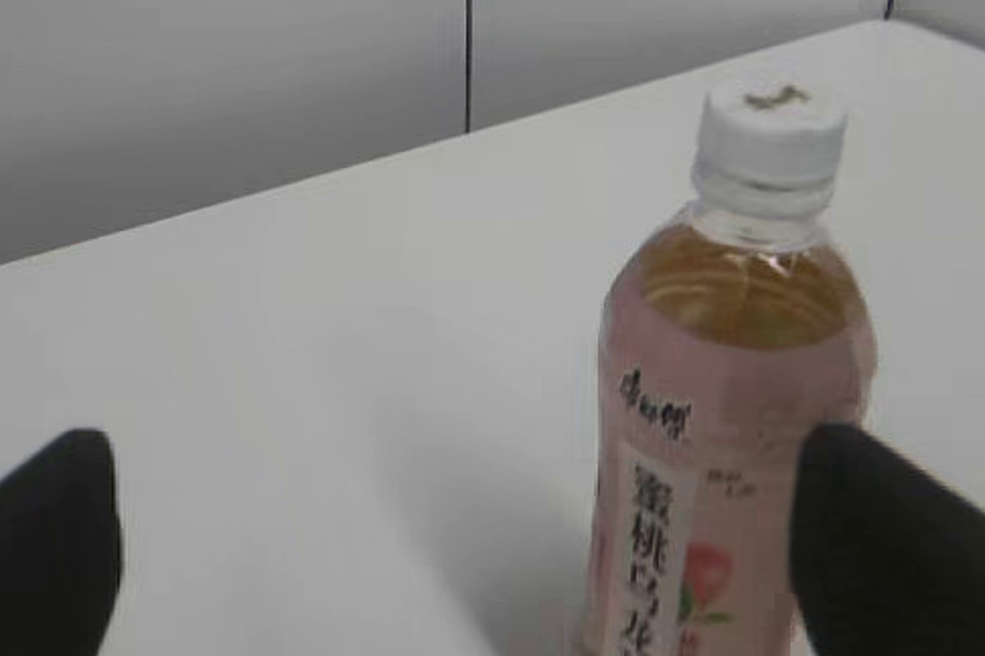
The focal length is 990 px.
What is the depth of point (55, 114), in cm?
60.4
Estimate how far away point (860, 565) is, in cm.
9.4
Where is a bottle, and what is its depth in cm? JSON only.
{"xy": [738, 339], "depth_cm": 21.5}
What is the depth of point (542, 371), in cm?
45.9
